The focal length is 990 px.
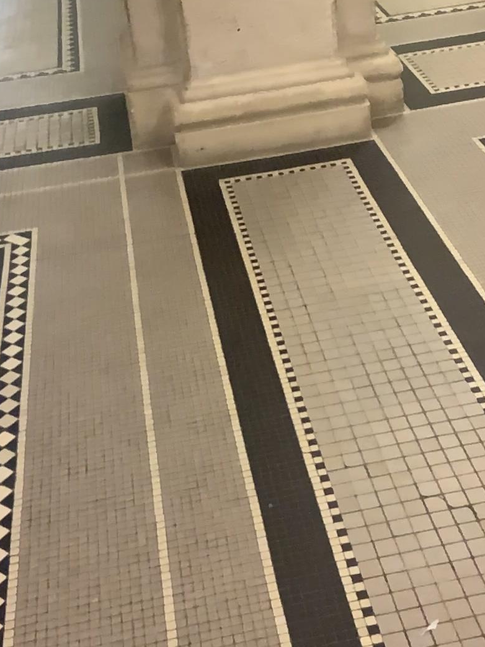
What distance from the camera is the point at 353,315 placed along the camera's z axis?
264 cm

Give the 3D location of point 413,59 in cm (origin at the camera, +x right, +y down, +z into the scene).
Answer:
(72, -111, 414)

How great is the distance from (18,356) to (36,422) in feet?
0.98

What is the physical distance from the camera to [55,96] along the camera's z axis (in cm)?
424

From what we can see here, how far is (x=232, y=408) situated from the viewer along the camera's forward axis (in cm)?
237

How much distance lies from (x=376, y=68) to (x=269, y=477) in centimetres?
197

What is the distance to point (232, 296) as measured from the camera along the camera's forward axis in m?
2.79

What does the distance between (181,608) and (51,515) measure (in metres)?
0.41

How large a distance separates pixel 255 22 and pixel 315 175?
0.57 meters

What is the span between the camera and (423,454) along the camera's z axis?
85.3 inches

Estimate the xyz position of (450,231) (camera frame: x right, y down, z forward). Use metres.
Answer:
(0.62, -0.28, 2.95)

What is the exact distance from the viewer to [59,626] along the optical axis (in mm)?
1890

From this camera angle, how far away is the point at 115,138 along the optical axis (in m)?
3.80

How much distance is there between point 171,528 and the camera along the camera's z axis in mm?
2075

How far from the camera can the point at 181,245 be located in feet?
10.1

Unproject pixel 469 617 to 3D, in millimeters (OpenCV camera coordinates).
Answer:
(409, 530, 1795)
